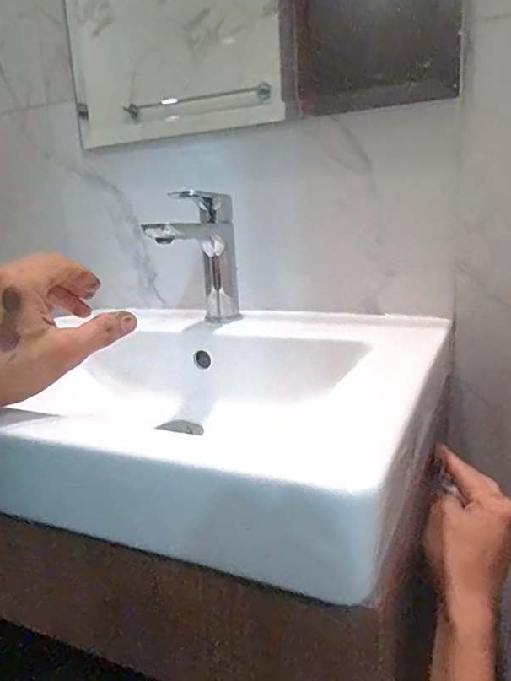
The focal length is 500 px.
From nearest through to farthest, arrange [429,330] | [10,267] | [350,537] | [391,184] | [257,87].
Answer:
[350,537] < [10,267] < [429,330] < [391,184] < [257,87]

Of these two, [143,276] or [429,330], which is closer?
[429,330]

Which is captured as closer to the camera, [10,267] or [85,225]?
[10,267]

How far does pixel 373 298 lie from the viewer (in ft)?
2.030

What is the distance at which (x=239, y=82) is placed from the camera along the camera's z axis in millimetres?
1785

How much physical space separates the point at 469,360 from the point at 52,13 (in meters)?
0.838

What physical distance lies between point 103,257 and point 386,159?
0.445 m

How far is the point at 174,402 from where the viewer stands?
2.091 feet

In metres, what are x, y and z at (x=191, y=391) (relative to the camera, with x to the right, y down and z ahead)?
(-0.080, 0.064, 0.629)

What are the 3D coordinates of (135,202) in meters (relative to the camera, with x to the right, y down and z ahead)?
(-0.180, -0.207, 0.755)

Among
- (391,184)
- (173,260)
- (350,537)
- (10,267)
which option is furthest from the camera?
(173,260)

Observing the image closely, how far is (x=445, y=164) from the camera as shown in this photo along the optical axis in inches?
22.51

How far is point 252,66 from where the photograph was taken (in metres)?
1.772

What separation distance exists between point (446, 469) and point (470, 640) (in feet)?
0.455

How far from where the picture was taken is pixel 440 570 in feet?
1.176

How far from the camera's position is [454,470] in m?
0.425

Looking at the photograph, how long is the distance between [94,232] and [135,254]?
0.247 ft

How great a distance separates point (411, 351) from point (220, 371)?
225 millimetres

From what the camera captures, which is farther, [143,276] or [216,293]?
[143,276]

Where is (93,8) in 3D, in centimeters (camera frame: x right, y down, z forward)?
(-58.9, -120.6, 184.4)

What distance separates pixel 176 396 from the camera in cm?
63.4

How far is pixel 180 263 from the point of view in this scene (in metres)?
0.727

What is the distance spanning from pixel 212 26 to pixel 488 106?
169.9 cm
